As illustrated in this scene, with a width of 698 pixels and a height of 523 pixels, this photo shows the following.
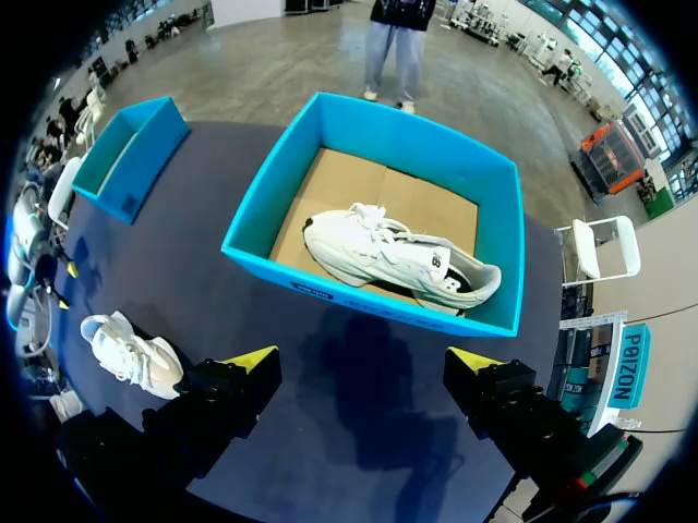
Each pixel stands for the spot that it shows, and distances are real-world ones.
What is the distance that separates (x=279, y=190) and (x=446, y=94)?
2396 millimetres

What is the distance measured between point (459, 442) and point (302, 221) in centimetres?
51.1

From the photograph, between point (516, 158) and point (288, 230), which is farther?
point (516, 158)

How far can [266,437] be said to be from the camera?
0.934ft

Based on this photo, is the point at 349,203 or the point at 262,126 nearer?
the point at 349,203

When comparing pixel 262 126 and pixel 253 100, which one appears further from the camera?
pixel 253 100

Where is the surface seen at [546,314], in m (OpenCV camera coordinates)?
(0.431, 0.110, 0.406)

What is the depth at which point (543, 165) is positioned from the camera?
1707mm

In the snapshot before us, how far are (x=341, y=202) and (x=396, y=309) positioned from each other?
0.24 m

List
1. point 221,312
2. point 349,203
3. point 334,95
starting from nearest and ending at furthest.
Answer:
point 334,95 → point 221,312 → point 349,203

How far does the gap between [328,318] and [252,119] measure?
1800mm

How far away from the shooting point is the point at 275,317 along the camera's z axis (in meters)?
0.34

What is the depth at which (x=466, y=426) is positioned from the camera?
0.33m

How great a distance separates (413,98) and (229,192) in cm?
183.5

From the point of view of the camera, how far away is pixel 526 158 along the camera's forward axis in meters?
1.67

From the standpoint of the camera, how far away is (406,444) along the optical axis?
12.23 inches

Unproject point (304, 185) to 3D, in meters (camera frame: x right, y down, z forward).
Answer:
(-0.109, -0.152, 0.396)

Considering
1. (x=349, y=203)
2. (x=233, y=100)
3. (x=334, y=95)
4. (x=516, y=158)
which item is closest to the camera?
(x=334, y=95)

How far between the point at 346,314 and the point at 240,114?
6.352 ft

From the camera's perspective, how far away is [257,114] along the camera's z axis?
54.34 inches

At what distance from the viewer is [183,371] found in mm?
288

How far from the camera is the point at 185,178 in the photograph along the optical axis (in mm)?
377

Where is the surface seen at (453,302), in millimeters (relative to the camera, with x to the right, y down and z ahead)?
(125, 48, 302)
